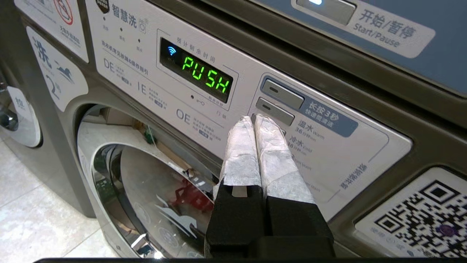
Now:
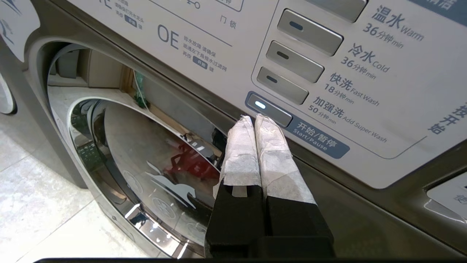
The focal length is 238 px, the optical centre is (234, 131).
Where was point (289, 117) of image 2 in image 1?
hidden
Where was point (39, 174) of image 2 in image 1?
[49, 203]
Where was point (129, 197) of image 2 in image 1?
[136, 227]
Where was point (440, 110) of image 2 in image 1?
[343, 175]
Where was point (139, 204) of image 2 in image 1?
[145, 234]
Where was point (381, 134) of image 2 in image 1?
[317, 187]
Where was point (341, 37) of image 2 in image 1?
[284, 132]
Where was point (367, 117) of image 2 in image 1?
[306, 175]
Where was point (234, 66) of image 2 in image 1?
[225, 138]
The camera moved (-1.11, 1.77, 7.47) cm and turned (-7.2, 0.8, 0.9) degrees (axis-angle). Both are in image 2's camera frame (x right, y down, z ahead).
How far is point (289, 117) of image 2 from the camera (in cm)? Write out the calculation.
In image 1: hidden, so can't triangulate
Depth ≈ 14.4 cm
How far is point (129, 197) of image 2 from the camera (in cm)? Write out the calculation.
In image 1: (136, 227)
Lens distortion: small
Without the rotation = (136, 227) rotated by (7.2, -0.8, -0.9) degrees = (137, 196)
Disparity in x = 137 − 129 = 8 px, too small to triangulate
Depth ≈ 54.8 cm
